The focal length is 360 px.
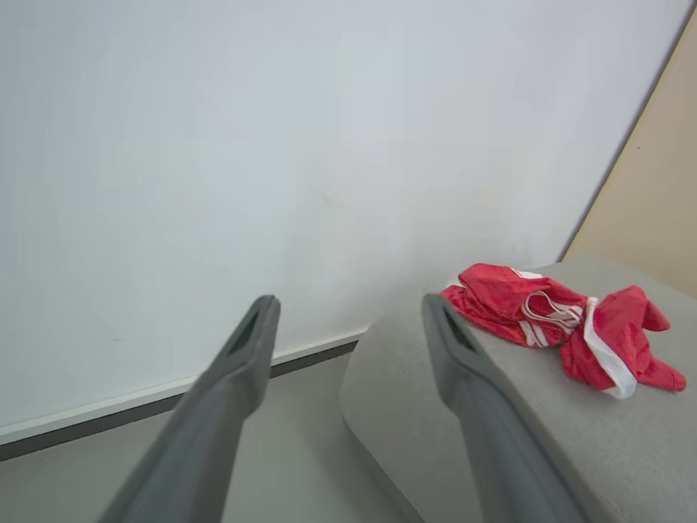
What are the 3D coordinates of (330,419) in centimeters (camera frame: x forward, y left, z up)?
(76.4, 3.9, -35.0)

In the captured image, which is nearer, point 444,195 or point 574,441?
point 574,441

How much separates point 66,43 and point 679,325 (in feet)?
3.637

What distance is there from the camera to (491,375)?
2.93 inches

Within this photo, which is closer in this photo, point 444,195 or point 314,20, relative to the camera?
point 314,20

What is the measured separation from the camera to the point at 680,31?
132.3cm

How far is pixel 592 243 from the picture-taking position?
63.52 inches

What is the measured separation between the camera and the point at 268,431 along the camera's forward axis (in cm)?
69.7

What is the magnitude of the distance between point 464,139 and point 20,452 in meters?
1.052

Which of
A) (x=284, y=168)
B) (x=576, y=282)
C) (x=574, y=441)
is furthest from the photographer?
(x=576, y=282)

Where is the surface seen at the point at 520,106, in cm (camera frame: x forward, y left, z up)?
(91.5, -43.9, 39.6)

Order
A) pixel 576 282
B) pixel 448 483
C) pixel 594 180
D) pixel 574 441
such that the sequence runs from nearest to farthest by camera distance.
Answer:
pixel 574 441 < pixel 448 483 < pixel 576 282 < pixel 594 180

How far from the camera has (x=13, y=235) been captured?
0.407 metres

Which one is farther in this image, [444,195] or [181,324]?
[444,195]

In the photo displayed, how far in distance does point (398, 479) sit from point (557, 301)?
0.366 metres

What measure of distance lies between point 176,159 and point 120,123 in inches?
3.05

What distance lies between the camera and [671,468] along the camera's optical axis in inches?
15.02

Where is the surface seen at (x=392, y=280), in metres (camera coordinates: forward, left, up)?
(0.942, -0.117, -0.050)

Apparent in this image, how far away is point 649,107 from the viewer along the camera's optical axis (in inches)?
55.72

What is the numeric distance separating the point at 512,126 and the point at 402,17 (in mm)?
487

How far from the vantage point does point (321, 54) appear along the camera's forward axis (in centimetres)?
54.2

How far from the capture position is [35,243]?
426 mm

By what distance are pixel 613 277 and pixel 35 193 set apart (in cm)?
113.9
